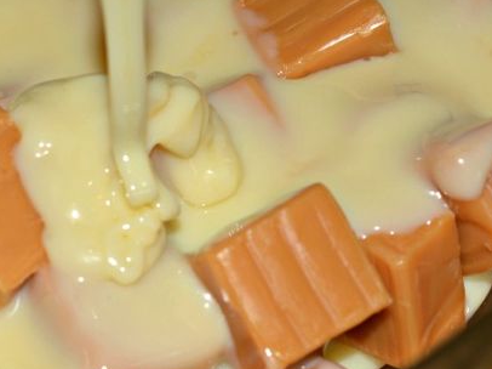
breadth of the caramel chunk seen at <291, 282>: 0.019 m
